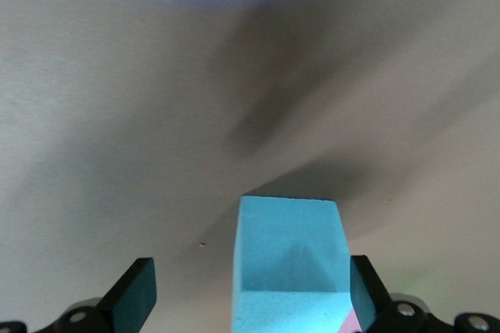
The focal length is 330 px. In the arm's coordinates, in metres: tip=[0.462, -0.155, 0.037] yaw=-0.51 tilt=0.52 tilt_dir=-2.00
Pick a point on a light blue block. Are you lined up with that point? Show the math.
Light blue block: at (291, 254)
Where the gripper would land: (253, 259)
Offset right in the image ≈ 0.020 m
Offset up in the image ≈ -0.003 m
Image right, in the arm's axes = (cos(yaw), sin(yaw)) = (cos(-0.51), sin(-0.51)) = (0.873, -0.488)
Image up, in the arm's axes = (-sin(yaw), cos(yaw)) = (0.488, 0.873)
Move = offset right * image right + offset up * image up = 0.020 * (0.873, -0.488) + (-0.003) * (0.488, 0.873) = (0.016, -0.012) m
New position = tip + move = (0.462, -0.155) + (0.016, -0.012) = (0.478, -0.167) m
Length of the move = sqrt(0.016^2 + (-0.012)^2) = 0.02000 m
Lined up (within 0.02 m)? 0.02000 >= 0.02, so no
